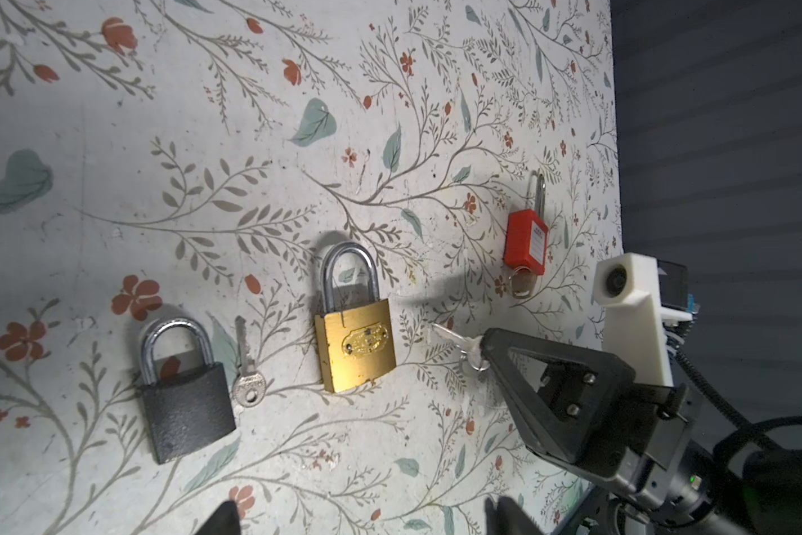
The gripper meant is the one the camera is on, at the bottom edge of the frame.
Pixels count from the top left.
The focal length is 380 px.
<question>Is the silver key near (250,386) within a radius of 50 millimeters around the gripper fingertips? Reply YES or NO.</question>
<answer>NO</answer>
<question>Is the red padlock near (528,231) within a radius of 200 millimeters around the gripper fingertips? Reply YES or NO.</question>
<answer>NO</answer>
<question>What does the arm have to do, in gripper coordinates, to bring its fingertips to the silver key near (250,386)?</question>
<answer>52 millimeters to the left, then 24 millimeters down, then 82 millimeters forward</answer>
